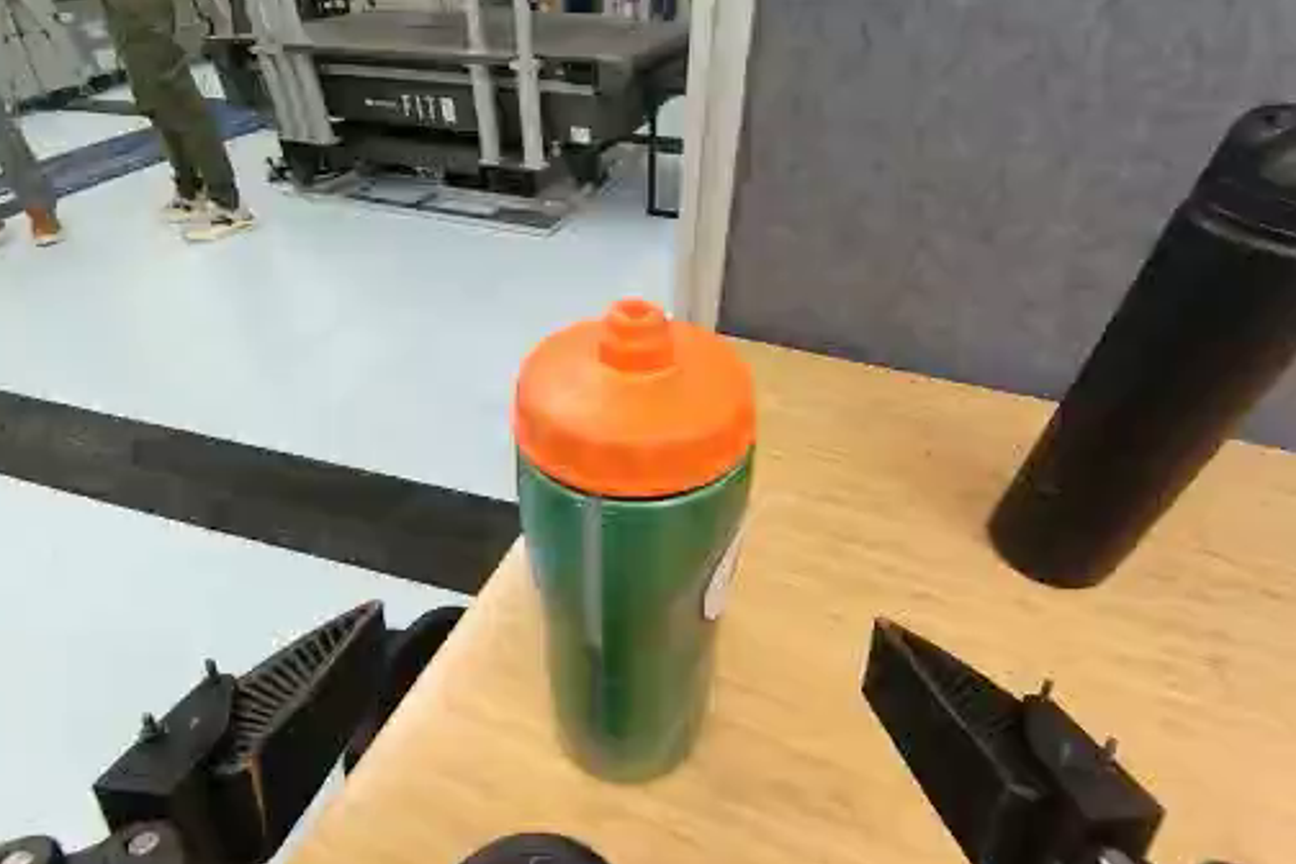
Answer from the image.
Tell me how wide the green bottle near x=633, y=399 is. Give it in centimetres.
6.3 centimetres
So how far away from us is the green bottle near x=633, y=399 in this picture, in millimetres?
154 millimetres
